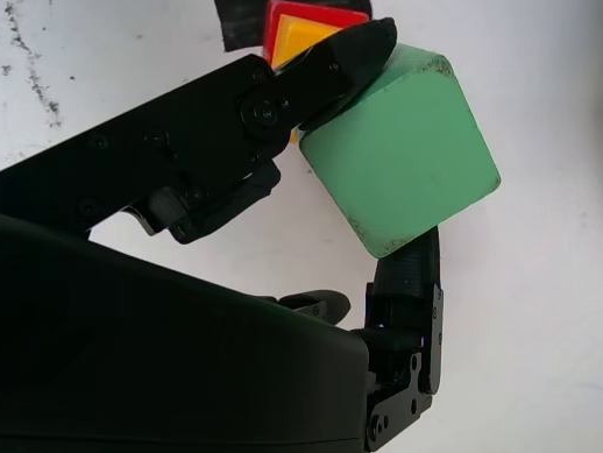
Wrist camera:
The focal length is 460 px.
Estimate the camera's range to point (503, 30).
0.274 m
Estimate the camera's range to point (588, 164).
0.323 m
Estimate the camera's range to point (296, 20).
0.200 m
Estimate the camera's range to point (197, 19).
0.255 m
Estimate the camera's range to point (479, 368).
0.408 m
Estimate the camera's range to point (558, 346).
0.406 m
